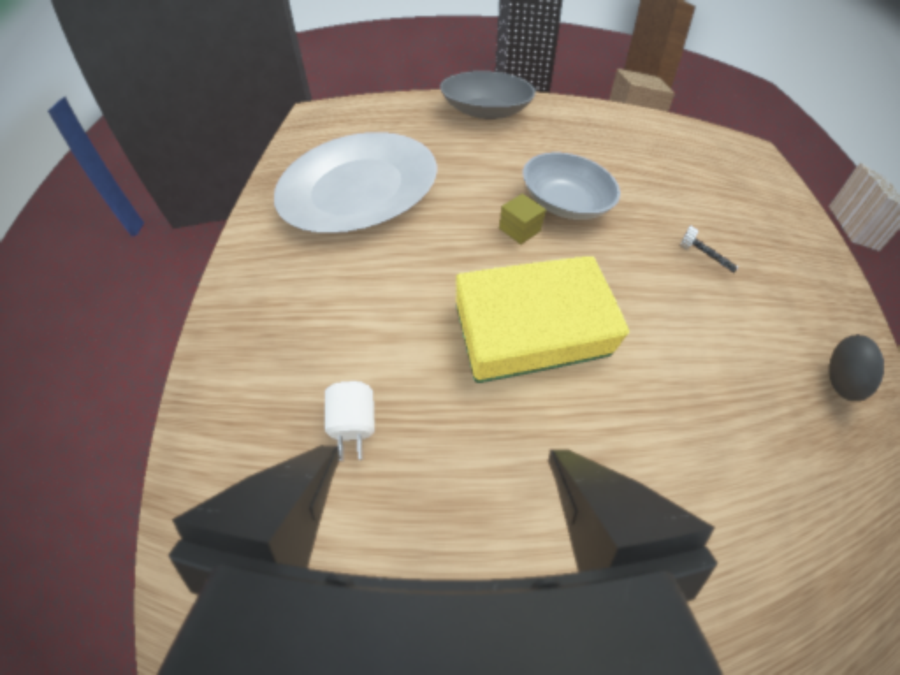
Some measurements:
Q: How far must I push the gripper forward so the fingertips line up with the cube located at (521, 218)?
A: 0.230 meters.
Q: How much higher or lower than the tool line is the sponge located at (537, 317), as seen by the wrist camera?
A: Up 0.003 meters.
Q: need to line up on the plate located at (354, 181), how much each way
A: Left 0.098 meters, then up 0.110 meters.
